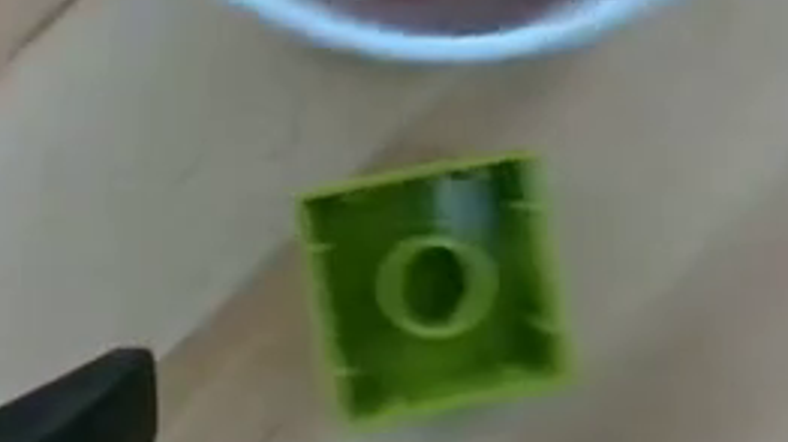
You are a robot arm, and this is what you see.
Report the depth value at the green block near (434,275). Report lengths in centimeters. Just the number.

13.0

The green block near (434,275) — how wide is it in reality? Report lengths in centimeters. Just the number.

3.1

